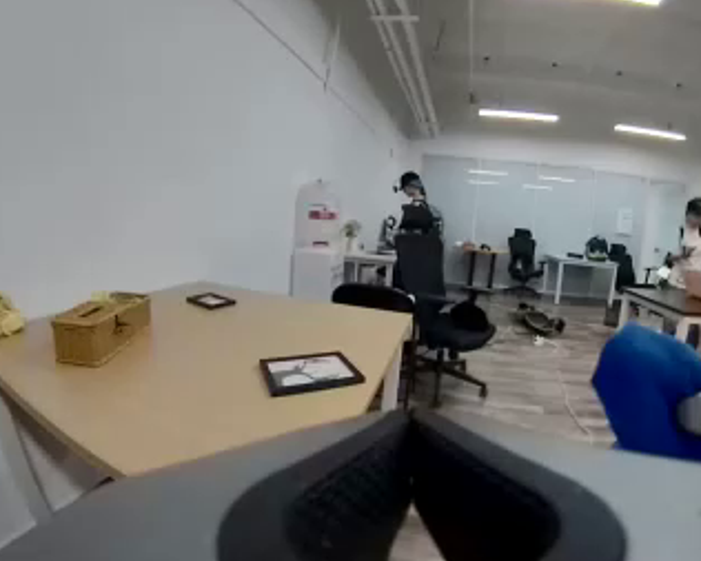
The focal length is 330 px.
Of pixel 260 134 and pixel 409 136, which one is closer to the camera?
pixel 260 134

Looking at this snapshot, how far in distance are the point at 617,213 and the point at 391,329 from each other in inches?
227.27

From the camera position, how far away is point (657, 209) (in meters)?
4.292

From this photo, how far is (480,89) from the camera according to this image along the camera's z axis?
489.8 centimetres

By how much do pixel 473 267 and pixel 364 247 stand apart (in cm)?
218.4

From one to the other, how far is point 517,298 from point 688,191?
387.9 centimetres

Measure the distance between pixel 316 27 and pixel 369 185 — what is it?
6.683 ft

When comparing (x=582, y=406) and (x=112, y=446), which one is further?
(x=582, y=406)

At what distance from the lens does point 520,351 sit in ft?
9.360

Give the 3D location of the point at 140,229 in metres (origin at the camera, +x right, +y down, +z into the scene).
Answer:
(-0.819, -0.185, 1.206)

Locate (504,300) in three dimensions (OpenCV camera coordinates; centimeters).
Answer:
(235.5, 33.6, 478.0)

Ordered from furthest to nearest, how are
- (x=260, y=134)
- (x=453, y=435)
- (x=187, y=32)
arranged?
(x=260, y=134), (x=187, y=32), (x=453, y=435)

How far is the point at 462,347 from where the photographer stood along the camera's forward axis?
6.104ft

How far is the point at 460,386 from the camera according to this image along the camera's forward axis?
2229mm

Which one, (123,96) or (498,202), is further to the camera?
(498,202)

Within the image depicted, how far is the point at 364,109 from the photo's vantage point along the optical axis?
3.455m

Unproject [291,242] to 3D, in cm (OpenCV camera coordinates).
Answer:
(-42.2, -26.6, 237.3)

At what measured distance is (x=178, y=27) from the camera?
1114 mm

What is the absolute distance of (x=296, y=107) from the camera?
2.129 metres

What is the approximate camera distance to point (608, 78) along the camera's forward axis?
3884mm

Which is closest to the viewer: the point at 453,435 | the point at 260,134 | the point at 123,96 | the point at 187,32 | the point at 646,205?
the point at 453,435

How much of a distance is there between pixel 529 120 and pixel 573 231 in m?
2.099

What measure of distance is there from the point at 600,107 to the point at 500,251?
3.230 metres
